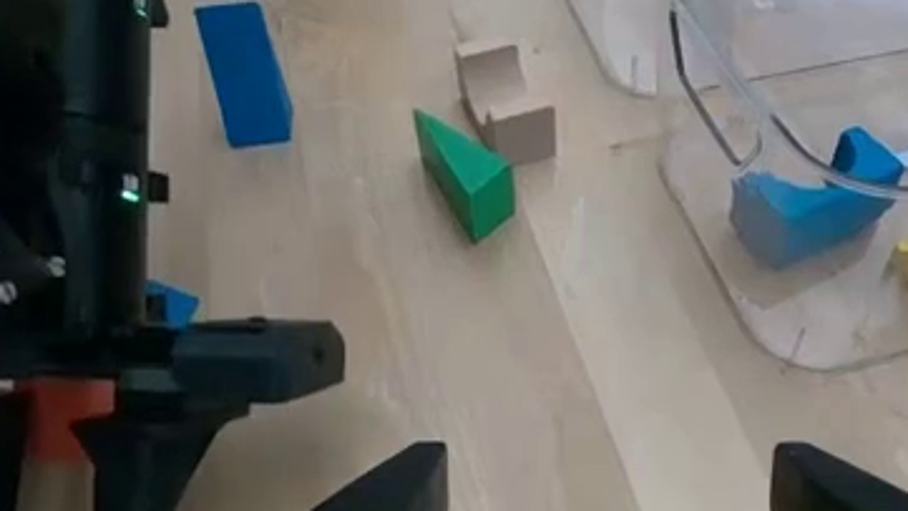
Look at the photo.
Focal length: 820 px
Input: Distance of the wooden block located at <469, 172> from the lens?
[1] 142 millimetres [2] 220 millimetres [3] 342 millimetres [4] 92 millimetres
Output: 3
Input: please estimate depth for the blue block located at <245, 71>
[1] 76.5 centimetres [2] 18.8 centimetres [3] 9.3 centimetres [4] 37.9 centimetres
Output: 4
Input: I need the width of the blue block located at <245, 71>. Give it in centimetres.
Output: 3.1 centimetres
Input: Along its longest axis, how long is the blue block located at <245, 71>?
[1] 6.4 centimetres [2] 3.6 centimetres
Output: 1
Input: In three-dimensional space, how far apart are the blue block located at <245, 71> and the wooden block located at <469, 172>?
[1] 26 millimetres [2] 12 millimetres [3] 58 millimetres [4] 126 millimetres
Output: 4
